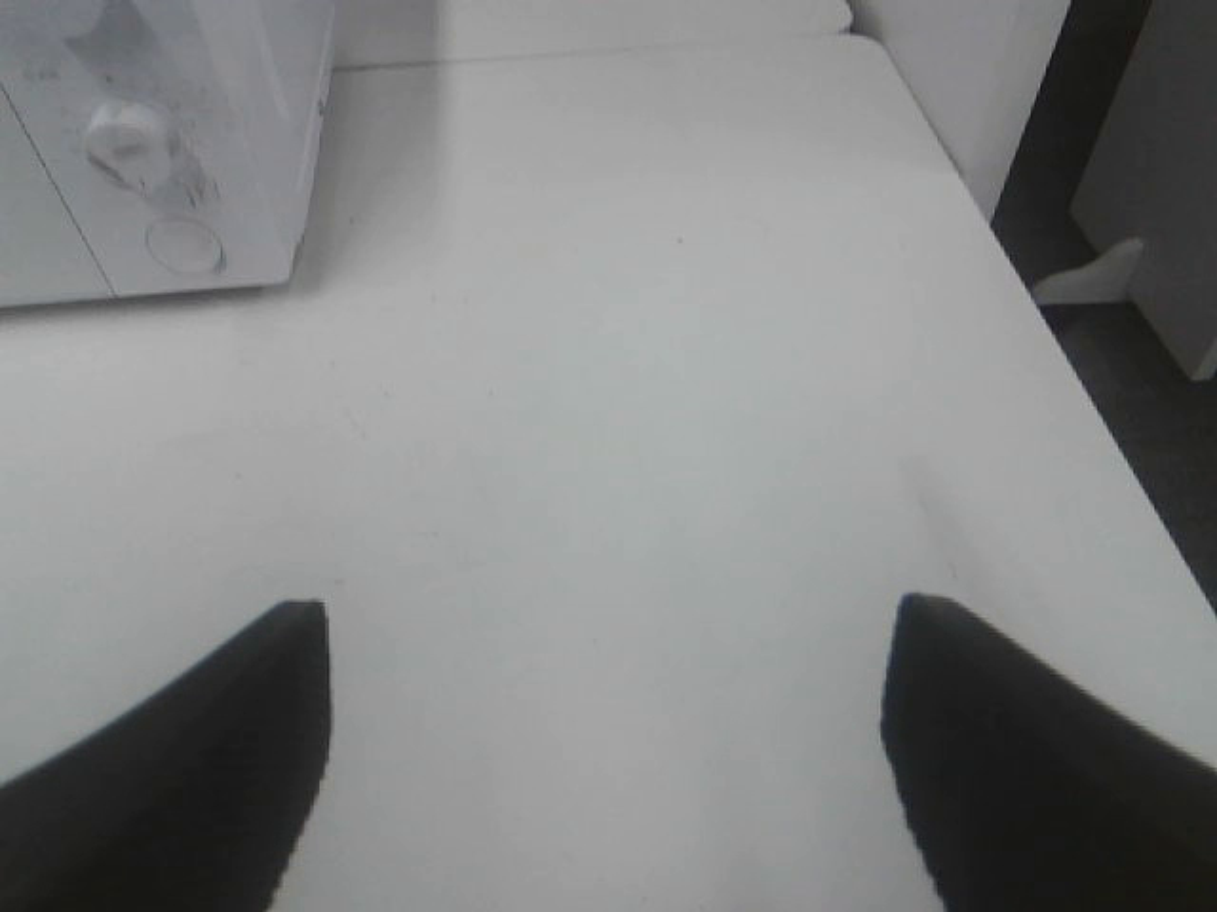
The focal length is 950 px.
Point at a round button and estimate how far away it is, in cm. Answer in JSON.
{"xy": [183, 246], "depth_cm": 48.6}
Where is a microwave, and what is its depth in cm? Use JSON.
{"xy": [162, 118], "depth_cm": 43.4}
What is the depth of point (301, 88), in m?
0.56
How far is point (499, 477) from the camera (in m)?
0.44
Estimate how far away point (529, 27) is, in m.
0.71
